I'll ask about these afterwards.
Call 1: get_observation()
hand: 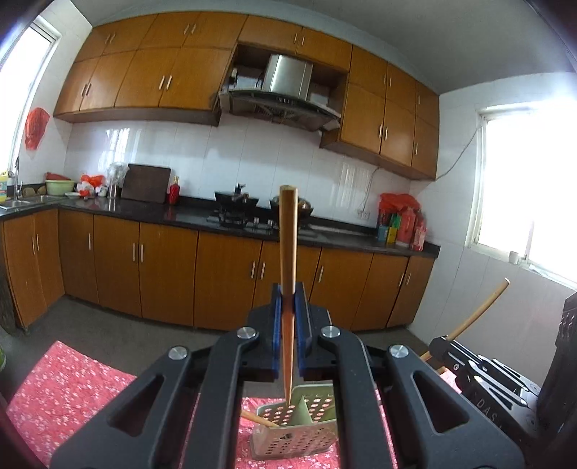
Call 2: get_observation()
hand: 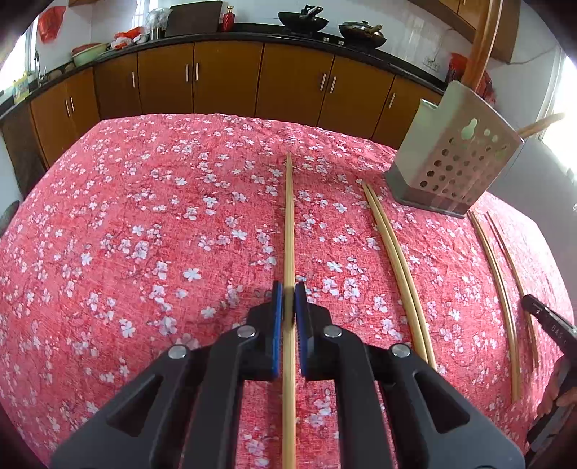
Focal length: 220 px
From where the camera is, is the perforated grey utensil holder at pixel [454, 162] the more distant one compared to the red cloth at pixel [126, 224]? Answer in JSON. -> {"value": true}
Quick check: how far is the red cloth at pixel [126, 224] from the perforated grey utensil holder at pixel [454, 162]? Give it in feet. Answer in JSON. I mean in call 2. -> {"value_ft": 1.0}
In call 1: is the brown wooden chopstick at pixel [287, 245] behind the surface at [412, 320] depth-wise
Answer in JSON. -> {"value": false}
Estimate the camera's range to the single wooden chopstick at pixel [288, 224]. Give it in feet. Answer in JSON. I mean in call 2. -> {"value_ft": 0.5}
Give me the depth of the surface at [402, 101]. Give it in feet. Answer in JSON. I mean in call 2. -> {"value_ft": 3.5}
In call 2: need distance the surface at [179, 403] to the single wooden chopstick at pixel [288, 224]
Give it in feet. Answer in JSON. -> {"value_ft": 0.4}
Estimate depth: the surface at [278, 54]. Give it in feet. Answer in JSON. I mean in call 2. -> {"value_ft": 2.9}
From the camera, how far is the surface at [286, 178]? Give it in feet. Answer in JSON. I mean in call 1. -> {"value_ft": 6.0}
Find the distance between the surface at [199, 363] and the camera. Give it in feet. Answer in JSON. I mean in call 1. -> {"value_ft": 0.2}
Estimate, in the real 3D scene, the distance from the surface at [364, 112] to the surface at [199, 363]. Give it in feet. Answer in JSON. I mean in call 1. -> {"value_ft": 6.1}
